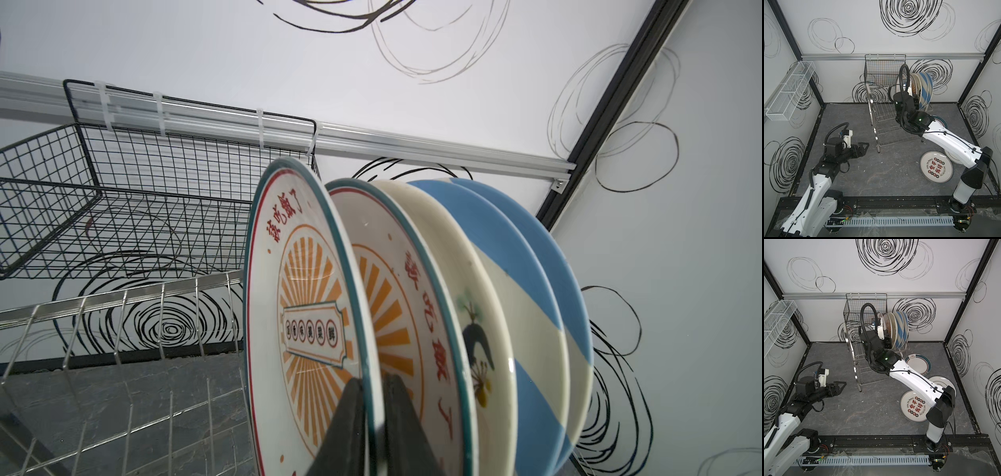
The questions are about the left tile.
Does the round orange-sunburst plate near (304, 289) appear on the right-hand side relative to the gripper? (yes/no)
no

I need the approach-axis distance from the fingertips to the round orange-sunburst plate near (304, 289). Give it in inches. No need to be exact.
3 inches ahead.

